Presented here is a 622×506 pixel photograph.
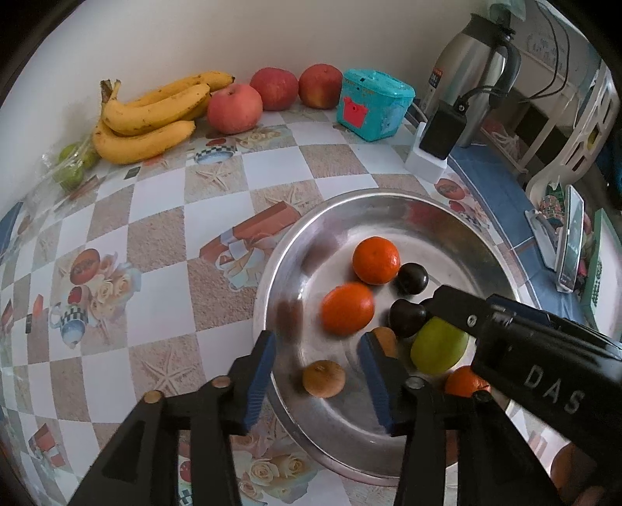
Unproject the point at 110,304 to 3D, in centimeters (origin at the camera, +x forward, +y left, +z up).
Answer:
(15.3, 18.2, -2.7)

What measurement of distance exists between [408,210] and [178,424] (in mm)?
224

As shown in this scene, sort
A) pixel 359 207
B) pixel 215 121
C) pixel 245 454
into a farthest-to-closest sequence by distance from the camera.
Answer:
1. pixel 215 121
2. pixel 359 207
3. pixel 245 454

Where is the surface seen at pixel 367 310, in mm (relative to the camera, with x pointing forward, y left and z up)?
(154, -34, -24)

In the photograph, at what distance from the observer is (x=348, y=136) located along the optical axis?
11.01 inches

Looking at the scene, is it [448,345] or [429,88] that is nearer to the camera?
[448,345]

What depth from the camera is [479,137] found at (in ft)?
1.247

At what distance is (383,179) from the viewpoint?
9.73 inches

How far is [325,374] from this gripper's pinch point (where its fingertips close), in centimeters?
2.9

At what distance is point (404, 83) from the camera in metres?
0.225

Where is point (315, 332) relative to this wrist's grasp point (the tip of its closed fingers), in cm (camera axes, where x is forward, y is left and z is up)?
(3.8, 0.0, -0.8)

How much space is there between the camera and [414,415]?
61 mm

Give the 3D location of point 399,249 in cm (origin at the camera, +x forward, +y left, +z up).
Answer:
(20.8, -7.7, 2.2)

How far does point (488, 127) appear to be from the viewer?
1.262 ft

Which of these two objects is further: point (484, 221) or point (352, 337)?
point (484, 221)

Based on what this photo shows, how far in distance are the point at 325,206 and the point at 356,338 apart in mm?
102

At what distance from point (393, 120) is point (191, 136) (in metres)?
0.273

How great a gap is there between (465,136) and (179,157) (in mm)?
462

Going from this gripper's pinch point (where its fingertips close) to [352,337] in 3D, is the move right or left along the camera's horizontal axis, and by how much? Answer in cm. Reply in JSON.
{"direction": "right", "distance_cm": 2.8}

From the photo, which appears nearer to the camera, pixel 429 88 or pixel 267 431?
pixel 267 431

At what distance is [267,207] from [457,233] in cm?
18.4

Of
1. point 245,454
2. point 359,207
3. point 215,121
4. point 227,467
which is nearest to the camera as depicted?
point 227,467

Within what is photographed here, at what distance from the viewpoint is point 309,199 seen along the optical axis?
22.0 cm

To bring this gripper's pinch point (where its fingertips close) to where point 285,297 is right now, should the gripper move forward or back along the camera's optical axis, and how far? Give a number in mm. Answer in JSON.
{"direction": "forward", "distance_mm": 30}

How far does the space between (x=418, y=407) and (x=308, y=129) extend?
0.320m

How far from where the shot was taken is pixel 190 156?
0.231 metres

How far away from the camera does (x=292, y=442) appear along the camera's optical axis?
0.134 metres
